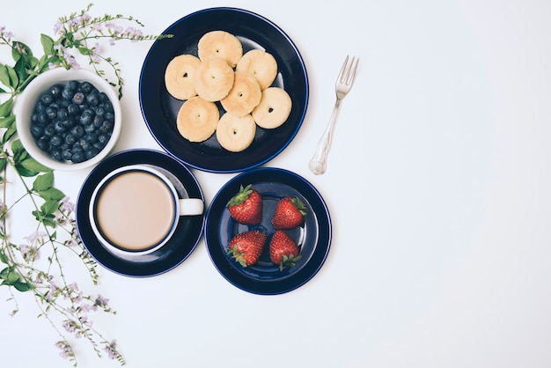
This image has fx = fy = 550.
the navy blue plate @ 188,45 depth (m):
0.683
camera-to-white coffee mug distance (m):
0.646
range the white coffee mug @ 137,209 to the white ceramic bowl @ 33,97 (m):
0.178
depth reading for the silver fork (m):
0.685
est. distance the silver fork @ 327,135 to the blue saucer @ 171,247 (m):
0.238
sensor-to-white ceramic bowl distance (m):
0.641
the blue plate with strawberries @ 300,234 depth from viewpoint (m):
0.693
